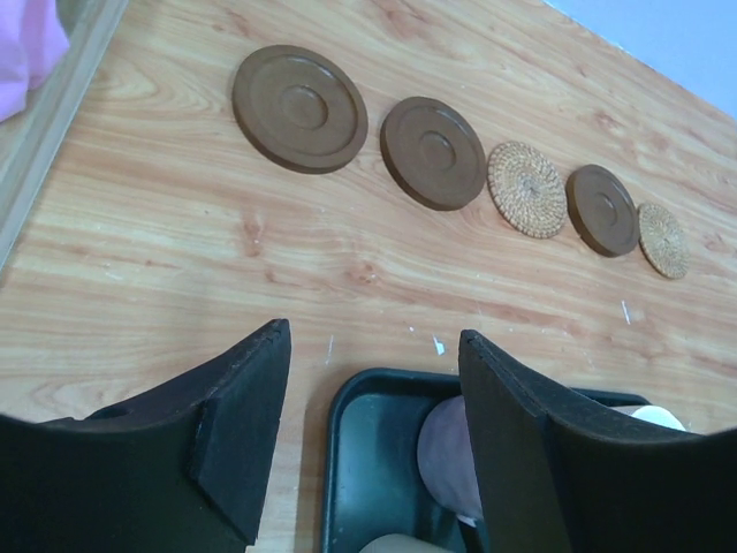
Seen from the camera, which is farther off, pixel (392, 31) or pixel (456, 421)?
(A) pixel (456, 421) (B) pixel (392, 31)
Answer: B
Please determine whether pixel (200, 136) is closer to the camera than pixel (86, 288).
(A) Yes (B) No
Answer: B
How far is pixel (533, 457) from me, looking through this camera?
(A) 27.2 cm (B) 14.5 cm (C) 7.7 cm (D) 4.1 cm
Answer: C
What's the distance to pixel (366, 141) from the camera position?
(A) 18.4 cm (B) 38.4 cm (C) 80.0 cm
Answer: B
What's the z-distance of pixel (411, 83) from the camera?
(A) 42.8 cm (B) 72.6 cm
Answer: A
